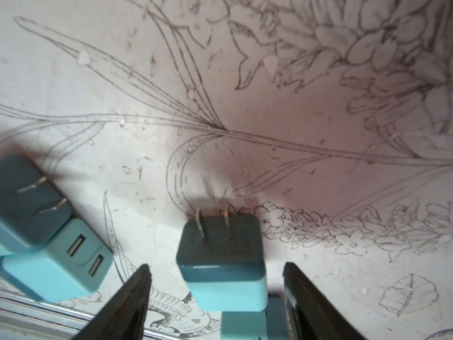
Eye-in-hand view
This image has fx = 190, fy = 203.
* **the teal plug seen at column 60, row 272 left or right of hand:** left
